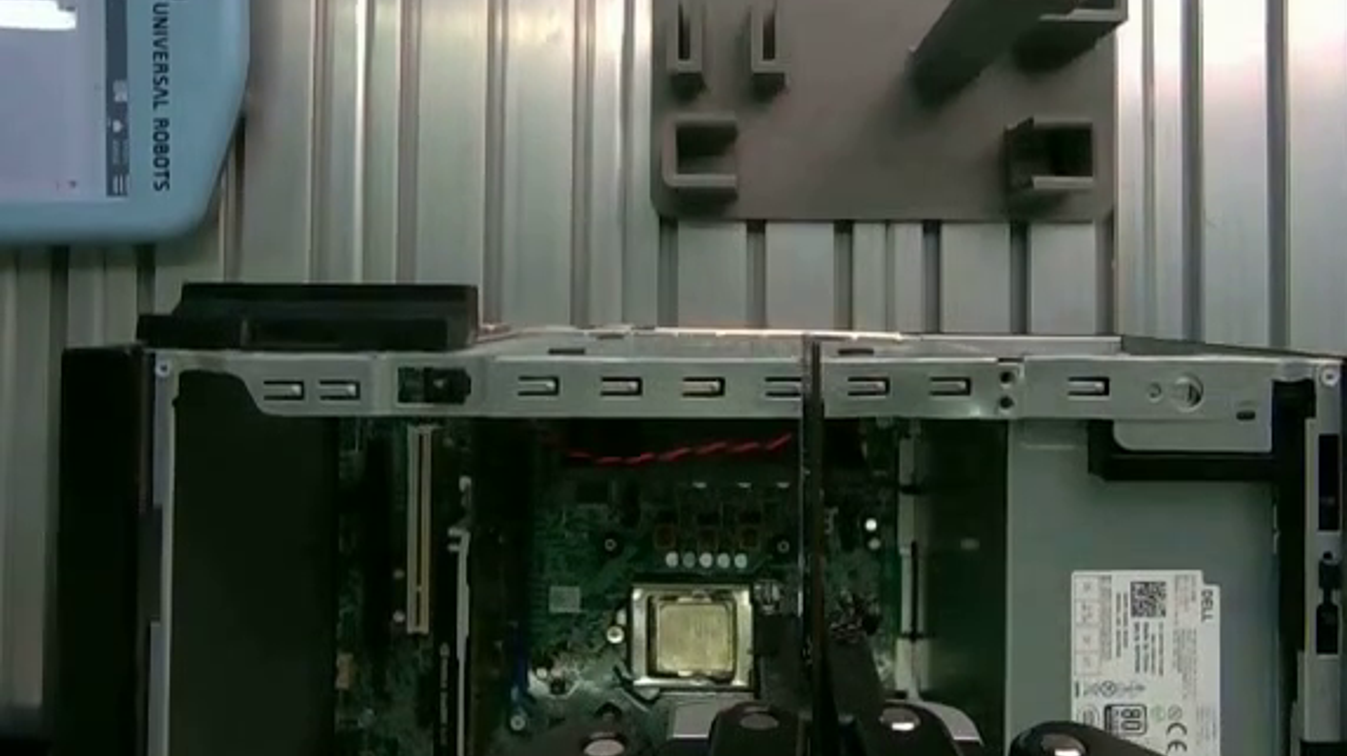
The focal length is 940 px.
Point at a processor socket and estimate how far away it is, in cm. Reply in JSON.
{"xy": [693, 632], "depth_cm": 39.8}
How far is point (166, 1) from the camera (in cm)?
38.7
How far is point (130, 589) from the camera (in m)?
0.249
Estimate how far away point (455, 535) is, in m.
0.341
